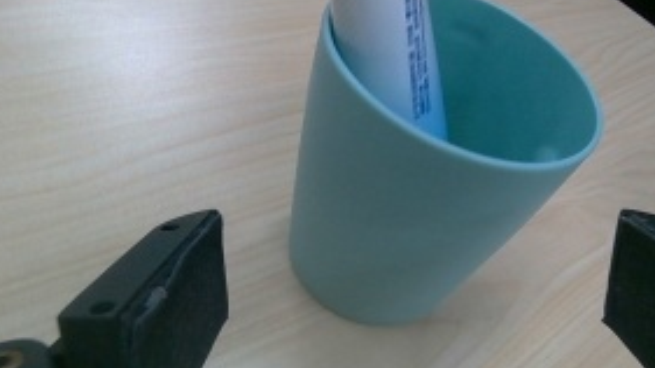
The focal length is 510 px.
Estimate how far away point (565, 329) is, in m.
0.225
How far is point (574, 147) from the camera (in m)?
0.151
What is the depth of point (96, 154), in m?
0.210
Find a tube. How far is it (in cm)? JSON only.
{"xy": [392, 19], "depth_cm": 12.1}
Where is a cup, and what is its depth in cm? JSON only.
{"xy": [420, 171], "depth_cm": 12.4}
